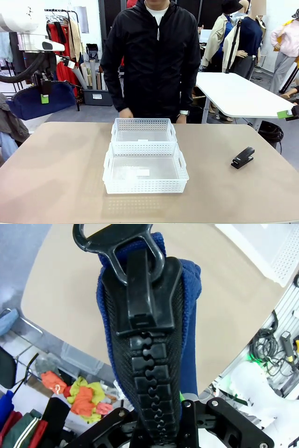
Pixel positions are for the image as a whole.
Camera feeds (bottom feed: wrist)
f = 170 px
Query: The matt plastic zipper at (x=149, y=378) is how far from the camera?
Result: 6.3 centimeters.
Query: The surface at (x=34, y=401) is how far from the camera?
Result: 174.1 centimeters.
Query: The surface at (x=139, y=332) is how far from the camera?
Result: 6.1 centimeters.
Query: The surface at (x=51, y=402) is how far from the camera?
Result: 124.6 centimeters.
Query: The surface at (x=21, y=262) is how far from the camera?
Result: 105.6 centimeters.
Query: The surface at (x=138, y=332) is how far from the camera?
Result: 6.1 centimeters.
